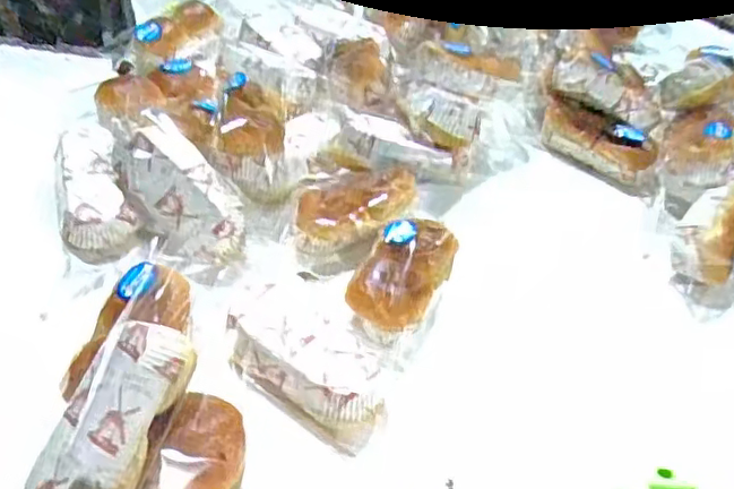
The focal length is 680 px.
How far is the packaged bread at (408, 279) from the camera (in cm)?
62.6
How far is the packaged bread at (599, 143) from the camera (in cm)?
82.0
